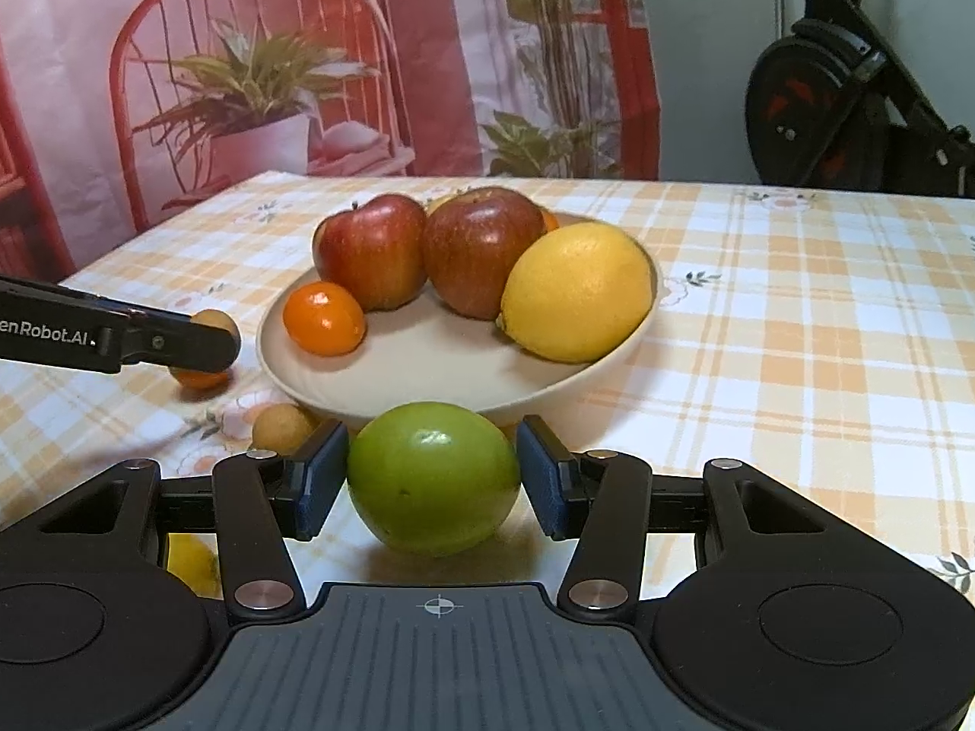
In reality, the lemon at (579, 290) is 6.3 cm wide.
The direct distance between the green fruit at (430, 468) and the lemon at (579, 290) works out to 11.3 cm.
